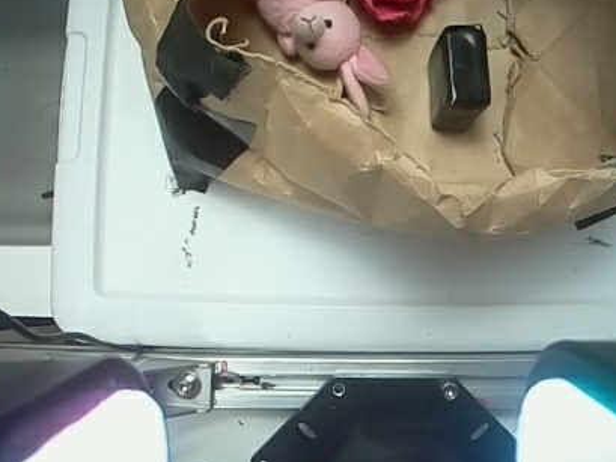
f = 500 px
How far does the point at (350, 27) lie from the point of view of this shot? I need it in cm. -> 27.2 cm.
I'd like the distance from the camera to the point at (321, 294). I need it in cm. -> 29.4 cm.
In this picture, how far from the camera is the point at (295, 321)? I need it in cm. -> 29.3 cm.
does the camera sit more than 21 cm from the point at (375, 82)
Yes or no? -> Yes.
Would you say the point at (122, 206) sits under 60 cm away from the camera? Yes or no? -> Yes.
